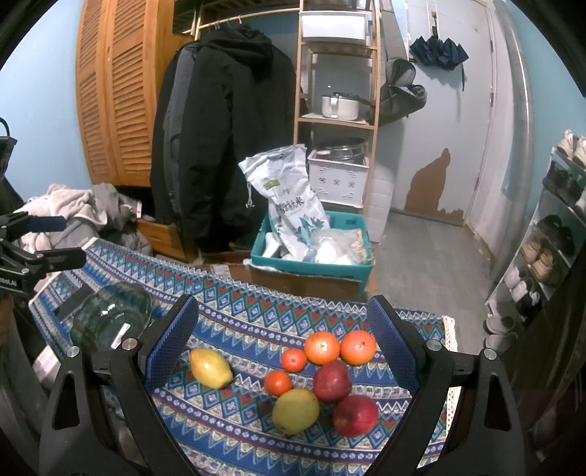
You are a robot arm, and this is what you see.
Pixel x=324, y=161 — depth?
About 0.752 meters

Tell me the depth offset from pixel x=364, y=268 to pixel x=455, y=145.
About 0.567 meters

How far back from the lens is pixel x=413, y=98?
About 0.573 meters

